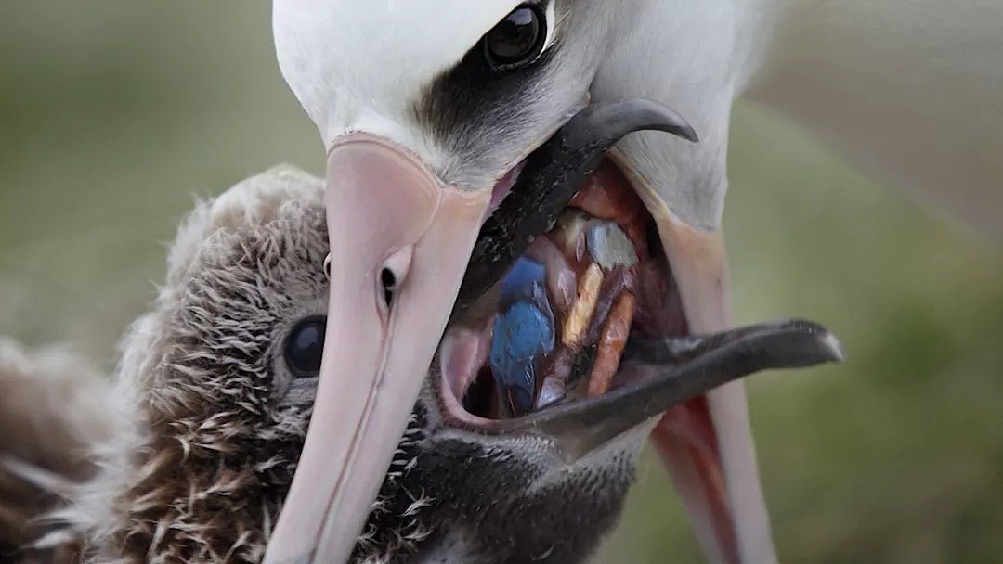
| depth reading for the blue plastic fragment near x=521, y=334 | 16.5 in |
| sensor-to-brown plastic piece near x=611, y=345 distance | 16.8 in |
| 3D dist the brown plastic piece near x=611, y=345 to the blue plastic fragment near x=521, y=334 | 0.9 in |
